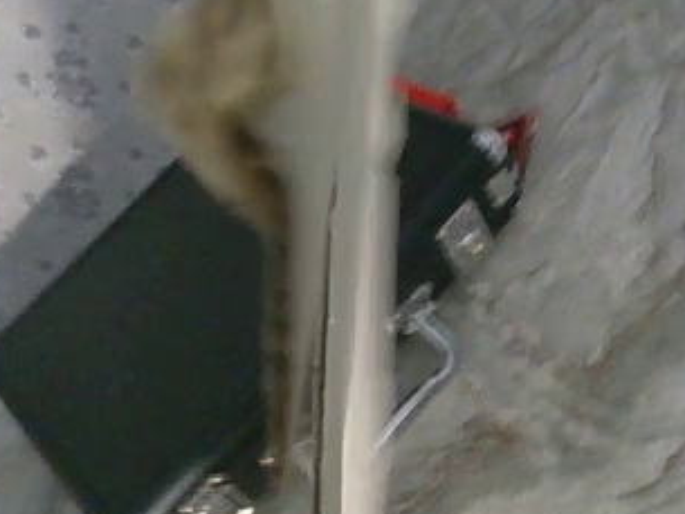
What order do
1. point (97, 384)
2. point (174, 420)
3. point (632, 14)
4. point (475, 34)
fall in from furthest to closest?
1. point (475, 34)
2. point (632, 14)
3. point (97, 384)
4. point (174, 420)

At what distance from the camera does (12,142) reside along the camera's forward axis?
0.627 metres

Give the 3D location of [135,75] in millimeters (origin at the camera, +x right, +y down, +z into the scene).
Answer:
(-163, -143, 691)

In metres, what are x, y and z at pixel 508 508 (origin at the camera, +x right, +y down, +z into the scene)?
(0.079, 0.119, 0.419)

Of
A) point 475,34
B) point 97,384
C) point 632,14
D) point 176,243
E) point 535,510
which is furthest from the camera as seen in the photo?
point 475,34

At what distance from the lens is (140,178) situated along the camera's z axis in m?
0.716

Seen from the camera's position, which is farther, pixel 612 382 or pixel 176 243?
pixel 176 243

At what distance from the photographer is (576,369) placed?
0.448 metres

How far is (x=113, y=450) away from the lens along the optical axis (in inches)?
17.88

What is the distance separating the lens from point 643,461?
40.6 centimetres

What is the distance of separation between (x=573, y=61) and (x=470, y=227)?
0.558 feet

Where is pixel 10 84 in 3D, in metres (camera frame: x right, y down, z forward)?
(-0.236, -0.123, 0.616)

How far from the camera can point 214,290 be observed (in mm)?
495

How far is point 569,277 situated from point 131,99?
1.250 feet

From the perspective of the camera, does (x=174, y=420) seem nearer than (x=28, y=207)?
Yes

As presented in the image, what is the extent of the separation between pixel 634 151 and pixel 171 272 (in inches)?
10.95

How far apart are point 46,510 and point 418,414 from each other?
247 millimetres

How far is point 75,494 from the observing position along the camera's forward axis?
451mm

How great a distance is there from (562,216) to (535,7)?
19.7cm

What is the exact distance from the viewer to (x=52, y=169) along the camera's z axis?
2.150ft

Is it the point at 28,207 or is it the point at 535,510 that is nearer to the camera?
the point at 535,510

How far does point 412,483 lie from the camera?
1.466ft

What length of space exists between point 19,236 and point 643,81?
44.6 cm
